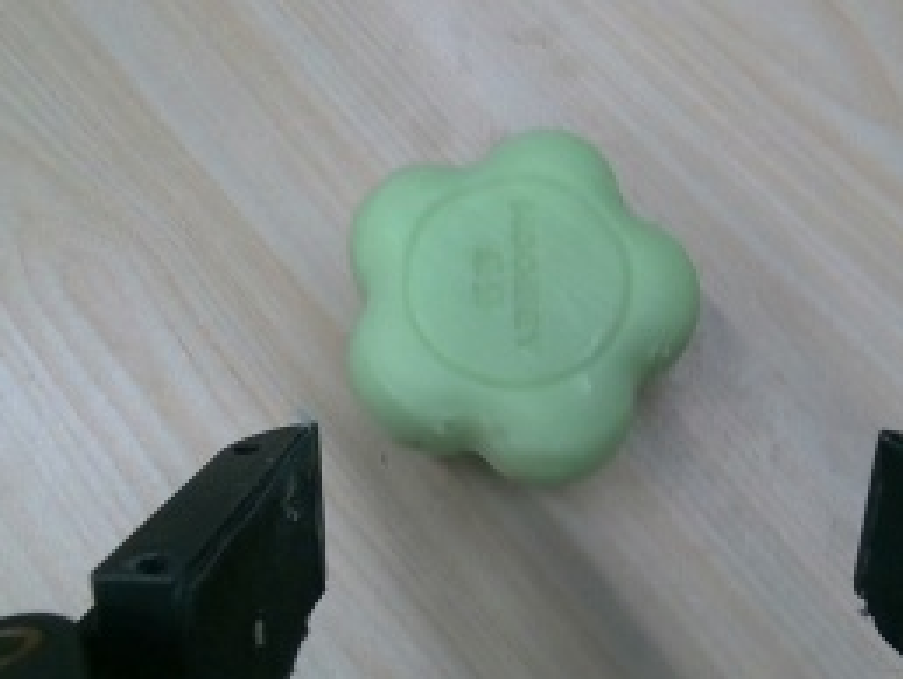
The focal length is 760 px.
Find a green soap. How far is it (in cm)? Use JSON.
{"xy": [530, 292], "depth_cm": 13.1}
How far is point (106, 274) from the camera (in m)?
0.16
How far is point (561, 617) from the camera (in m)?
0.15
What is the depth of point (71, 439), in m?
0.16
